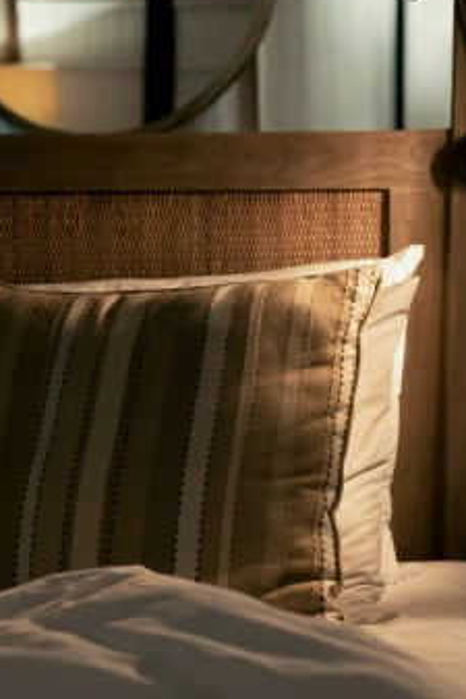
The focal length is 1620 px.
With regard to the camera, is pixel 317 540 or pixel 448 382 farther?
pixel 448 382

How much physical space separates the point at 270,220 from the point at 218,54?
0.86m

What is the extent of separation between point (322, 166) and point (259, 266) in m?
0.16

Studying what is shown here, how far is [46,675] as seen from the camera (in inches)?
51.4

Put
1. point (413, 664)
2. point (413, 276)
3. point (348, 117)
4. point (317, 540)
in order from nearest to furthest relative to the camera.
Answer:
point (413, 664)
point (317, 540)
point (413, 276)
point (348, 117)

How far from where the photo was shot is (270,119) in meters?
3.16

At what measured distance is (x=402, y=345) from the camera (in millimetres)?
2068

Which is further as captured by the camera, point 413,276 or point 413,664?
point 413,276

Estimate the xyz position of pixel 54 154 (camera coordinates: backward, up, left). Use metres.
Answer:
(-2.33, 0.28, 0.26)

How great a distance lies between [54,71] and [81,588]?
5.67 feet

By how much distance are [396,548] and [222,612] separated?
0.92 meters

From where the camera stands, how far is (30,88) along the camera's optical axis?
3.09 m

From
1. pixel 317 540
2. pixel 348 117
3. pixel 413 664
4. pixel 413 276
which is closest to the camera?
pixel 413 664

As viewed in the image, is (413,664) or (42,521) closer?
(413,664)

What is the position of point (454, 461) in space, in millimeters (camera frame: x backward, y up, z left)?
(-2220, -153, -303)

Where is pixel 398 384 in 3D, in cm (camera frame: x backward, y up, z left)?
(-205, -4, -21)

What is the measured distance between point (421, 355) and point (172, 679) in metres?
1.04

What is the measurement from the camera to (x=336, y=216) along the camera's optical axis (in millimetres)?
2273

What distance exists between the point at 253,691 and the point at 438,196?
114 centimetres

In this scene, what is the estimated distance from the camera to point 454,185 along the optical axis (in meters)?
2.24

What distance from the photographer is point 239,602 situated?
4.54ft

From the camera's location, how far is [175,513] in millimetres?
1724

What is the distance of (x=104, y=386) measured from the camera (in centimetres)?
180
